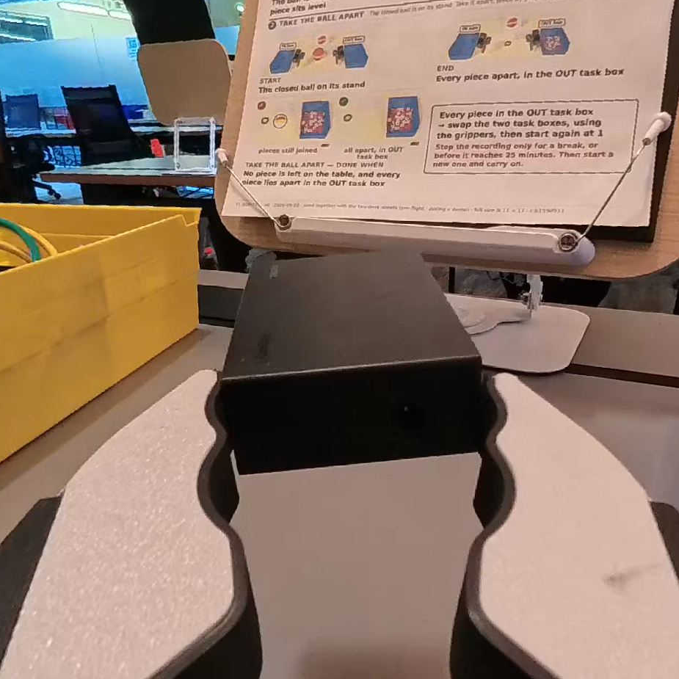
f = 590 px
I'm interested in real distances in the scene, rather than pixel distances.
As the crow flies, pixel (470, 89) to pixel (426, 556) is 12.0 in.
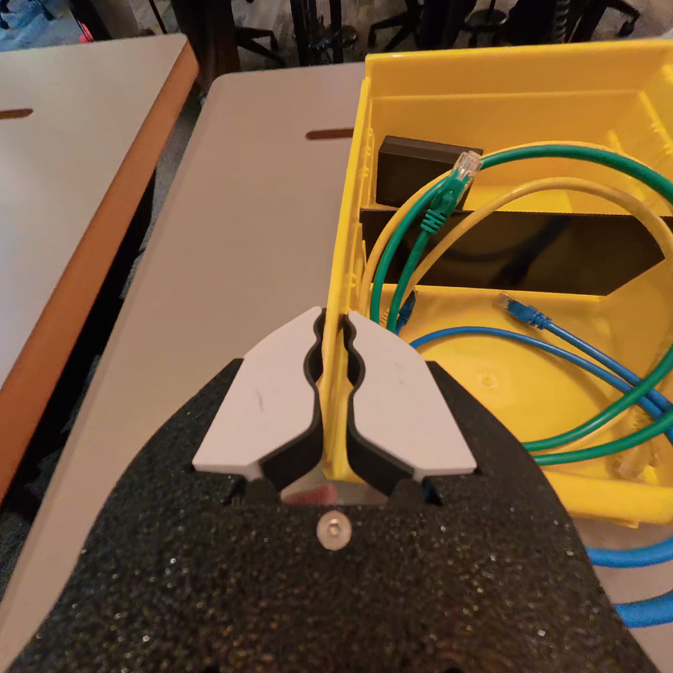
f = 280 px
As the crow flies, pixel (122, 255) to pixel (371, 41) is 95.0 in.
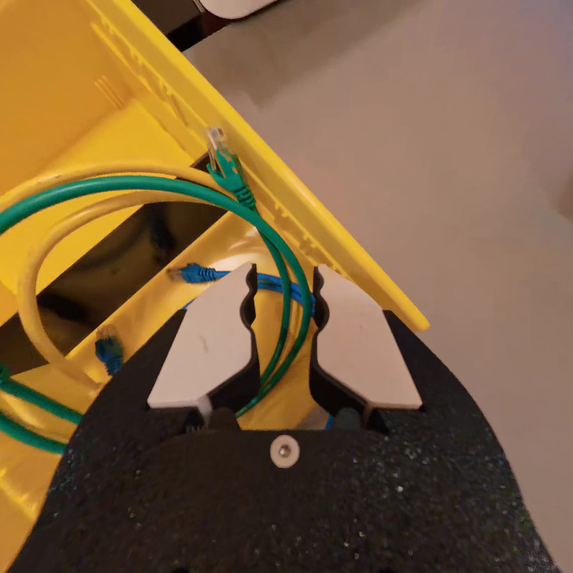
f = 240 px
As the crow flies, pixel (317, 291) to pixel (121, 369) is 3.2 in.
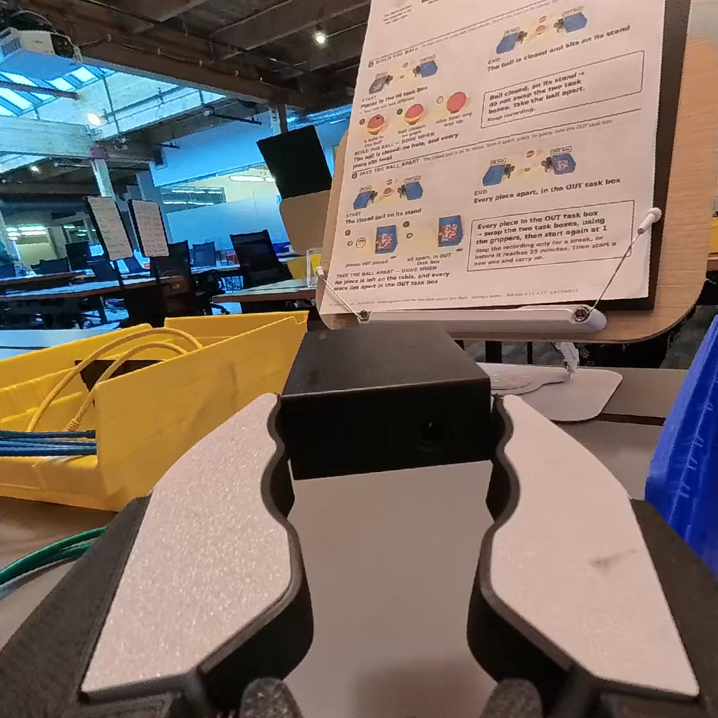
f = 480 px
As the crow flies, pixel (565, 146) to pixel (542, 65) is 3.3 in.
